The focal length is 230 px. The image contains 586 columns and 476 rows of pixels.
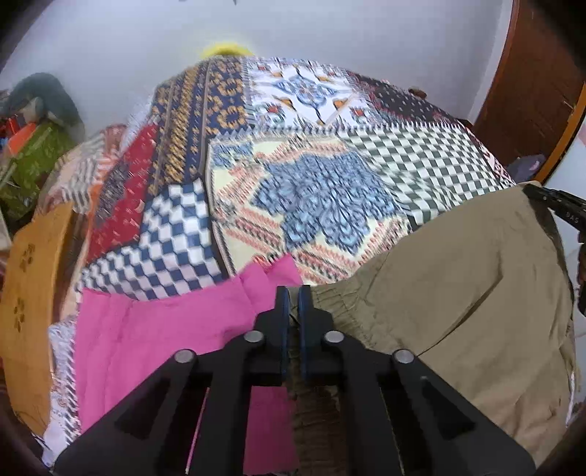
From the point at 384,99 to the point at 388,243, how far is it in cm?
31.5

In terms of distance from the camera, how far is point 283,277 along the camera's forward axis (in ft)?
0.566

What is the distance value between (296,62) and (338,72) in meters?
0.090

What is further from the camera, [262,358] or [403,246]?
[403,246]

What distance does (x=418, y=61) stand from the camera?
39.34 inches

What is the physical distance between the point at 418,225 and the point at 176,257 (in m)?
0.224

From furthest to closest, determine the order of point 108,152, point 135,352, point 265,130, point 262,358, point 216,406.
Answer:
point 108,152 → point 265,130 → point 135,352 → point 262,358 → point 216,406

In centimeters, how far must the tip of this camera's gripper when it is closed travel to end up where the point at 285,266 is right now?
4.8

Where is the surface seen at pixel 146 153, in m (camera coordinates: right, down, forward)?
(-0.209, -0.117, 0.254)

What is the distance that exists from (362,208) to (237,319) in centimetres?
13.6

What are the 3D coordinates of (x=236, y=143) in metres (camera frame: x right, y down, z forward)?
(-0.073, -0.115, 0.259)

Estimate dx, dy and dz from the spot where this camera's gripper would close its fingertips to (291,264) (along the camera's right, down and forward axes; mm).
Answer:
(-2, -12, 48)

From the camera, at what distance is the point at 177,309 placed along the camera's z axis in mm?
190

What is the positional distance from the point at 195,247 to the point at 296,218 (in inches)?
3.90

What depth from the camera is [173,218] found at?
20.2cm

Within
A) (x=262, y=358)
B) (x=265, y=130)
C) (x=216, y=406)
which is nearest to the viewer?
(x=216, y=406)

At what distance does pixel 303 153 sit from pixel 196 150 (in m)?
0.131

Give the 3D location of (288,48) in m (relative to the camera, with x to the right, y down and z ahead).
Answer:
(-0.030, -0.965, 0.860)

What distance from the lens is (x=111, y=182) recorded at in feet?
0.836

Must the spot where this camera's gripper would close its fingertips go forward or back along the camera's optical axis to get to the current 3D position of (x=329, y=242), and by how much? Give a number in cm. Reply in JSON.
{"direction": "forward", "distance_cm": 5.0}

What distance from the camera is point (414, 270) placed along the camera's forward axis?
142mm

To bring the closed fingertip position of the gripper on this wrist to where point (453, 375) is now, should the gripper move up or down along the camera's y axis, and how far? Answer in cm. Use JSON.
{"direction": "down", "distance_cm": 6.9}

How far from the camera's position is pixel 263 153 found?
0.253 metres

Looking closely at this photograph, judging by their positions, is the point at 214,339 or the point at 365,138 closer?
the point at 214,339

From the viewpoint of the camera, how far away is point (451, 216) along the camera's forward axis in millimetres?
176

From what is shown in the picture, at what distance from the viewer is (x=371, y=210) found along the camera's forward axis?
0.600 feet

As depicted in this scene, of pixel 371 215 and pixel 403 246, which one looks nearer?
pixel 403 246
